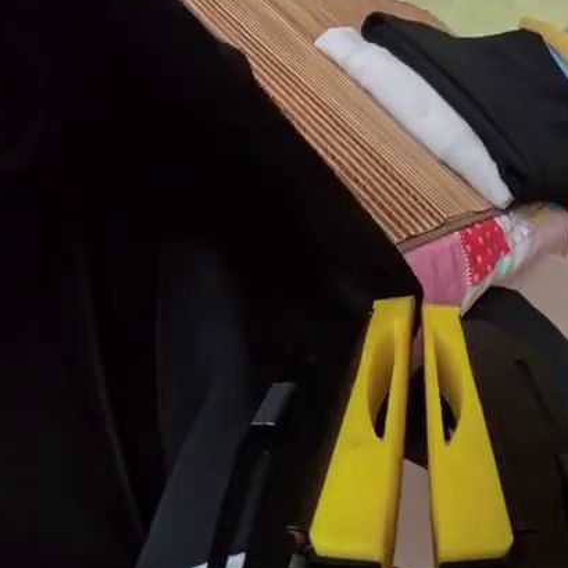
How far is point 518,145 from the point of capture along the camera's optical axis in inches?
18.08

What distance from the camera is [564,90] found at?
0.553 meters

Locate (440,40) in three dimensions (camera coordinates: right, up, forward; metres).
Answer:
(0.231, 0.419, 0.558)

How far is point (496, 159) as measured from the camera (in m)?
0.476

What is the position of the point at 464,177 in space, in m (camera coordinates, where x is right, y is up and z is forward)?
(0.240, 0.154, 0.491)

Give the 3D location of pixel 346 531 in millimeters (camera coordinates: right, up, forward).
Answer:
(8, -43, 60)

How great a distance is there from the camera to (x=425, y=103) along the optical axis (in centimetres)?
51.6

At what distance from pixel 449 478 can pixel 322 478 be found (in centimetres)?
2.5

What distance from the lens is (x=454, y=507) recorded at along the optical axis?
0.192 ft

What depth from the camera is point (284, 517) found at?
65mm

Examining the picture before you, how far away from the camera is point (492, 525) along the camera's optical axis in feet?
0.175

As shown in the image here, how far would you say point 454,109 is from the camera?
0.503 metres

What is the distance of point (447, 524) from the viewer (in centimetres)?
5.7
